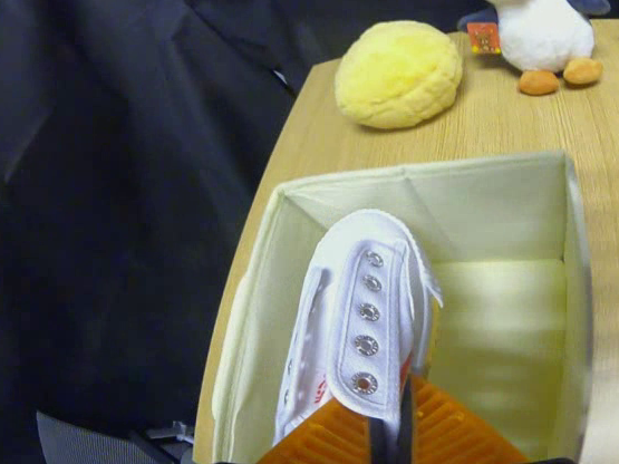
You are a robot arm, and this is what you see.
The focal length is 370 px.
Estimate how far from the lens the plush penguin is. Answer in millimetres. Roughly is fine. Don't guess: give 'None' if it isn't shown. The estimated depth of the plush penguin from the camera is 268 mm.
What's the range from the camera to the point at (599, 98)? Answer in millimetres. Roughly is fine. Seen from the camera, the point at (599, 98) lies at a depth of 286 mm.
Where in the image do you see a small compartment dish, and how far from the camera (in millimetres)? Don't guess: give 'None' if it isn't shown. None
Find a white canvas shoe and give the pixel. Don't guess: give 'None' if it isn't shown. (361, 315)
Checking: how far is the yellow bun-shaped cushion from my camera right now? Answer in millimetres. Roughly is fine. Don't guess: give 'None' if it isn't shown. From the lens, the yellow bun-shaped cushion is about 343 mm away.
